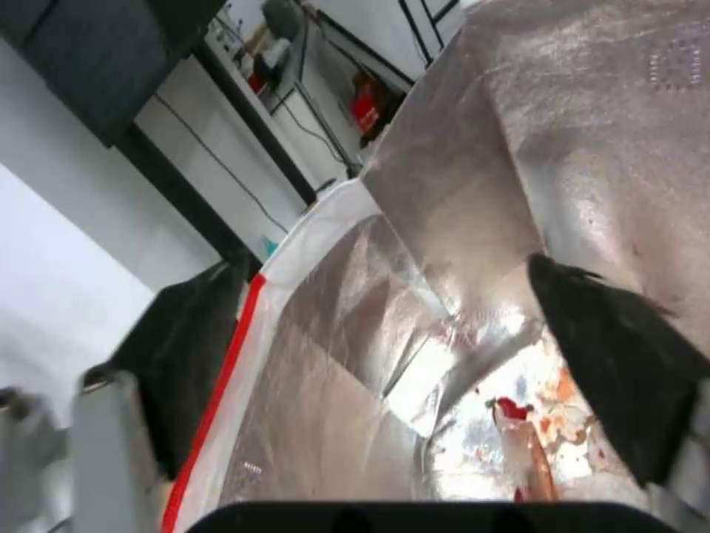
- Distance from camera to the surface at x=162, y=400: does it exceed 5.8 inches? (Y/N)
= N
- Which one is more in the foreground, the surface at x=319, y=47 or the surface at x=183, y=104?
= surface at x=183, y=104
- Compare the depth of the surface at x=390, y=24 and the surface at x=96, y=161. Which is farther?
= surface at x=390, y=24
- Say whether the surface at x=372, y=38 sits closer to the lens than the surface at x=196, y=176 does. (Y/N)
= N
